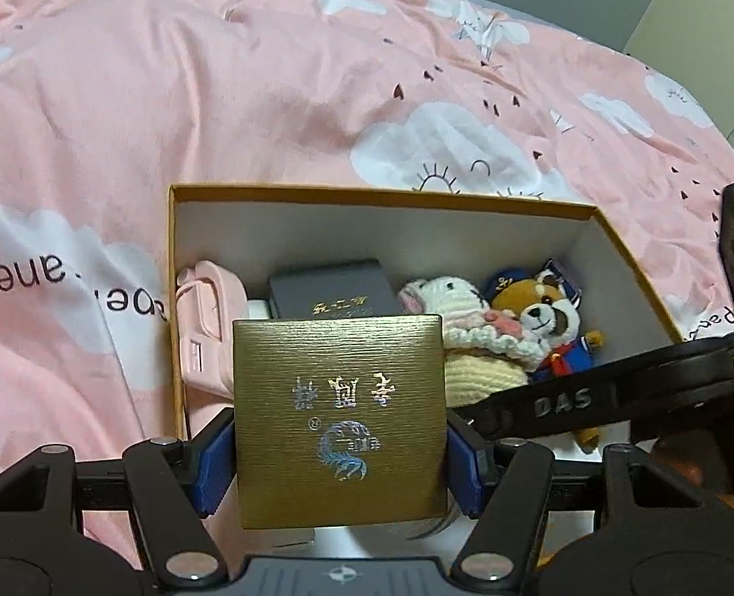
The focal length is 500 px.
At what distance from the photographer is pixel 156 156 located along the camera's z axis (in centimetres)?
31.3

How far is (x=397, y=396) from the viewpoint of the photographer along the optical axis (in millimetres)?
125

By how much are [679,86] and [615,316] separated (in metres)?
0.981

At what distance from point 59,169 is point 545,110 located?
52.0 centimetres

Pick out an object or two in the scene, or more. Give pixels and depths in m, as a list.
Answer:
- pink cloud-print duvet (103, 119): 0.296 m
- gold square box (339, 420): 0.123 m
- open cardboard box (379, 197): 0.283 m

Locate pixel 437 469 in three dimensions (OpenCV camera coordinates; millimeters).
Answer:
(18, 43, 122)

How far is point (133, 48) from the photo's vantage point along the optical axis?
0.333 meters

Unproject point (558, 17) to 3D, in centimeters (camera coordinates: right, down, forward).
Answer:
(91.9, -132.3, 198.4)

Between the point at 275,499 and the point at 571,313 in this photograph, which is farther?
the point at 571,313

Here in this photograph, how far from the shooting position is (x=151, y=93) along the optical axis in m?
0.322

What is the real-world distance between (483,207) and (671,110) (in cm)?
86.7

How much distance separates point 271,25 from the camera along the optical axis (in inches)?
16.12

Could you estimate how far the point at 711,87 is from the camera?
68.11 inches

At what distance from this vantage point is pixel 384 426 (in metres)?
0.123

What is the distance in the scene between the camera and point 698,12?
1.689m

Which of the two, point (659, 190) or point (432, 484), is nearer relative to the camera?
point (432, 484)

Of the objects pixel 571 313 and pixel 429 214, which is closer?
pixel 429 214

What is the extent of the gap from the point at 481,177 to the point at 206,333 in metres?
0.314
